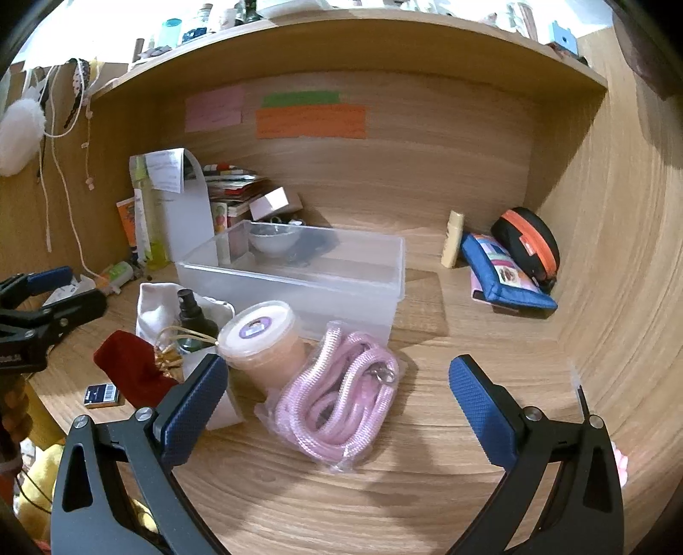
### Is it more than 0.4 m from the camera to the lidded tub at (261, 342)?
No.

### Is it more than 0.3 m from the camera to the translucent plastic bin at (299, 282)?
No.

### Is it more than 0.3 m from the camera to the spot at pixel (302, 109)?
Yes.

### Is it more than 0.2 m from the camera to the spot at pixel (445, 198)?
Yes.

